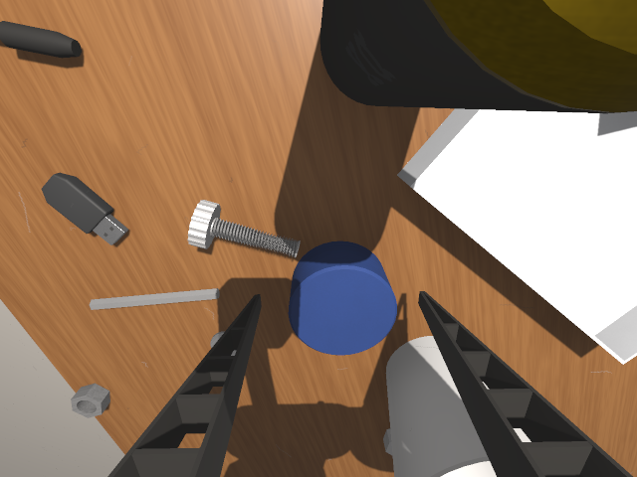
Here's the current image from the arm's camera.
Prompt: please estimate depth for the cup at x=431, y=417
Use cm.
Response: Roughly 15.0 centimeters

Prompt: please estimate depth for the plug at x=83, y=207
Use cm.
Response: Roughly 15.9 centimeters

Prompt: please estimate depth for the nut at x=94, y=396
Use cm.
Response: Roughly 21.1 centimeters

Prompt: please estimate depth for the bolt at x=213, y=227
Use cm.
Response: Roughly 15.6 centimeters

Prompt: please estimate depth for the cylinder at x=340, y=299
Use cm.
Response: Roughly 15.5 centimeters

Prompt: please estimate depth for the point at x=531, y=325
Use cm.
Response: Roughly 20.3 centimeters

